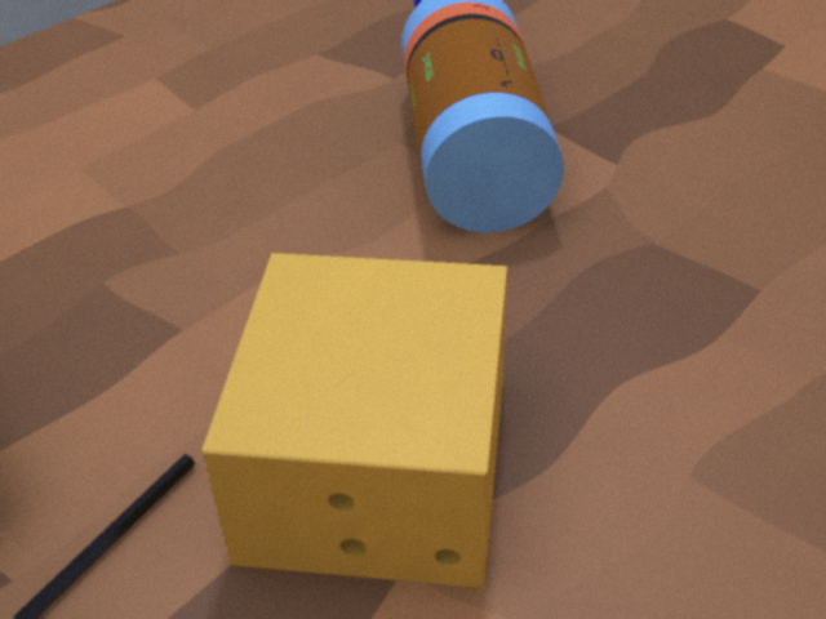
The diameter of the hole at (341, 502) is 0.6 centimetres.
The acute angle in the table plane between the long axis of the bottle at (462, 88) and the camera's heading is 4°.
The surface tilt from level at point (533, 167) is 90°.
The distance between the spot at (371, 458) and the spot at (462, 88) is 16.3 centimetres.
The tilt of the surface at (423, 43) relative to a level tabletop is 47°.
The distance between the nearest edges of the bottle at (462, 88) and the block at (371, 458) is 6.8 centimetres.
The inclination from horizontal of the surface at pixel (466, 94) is 19°.
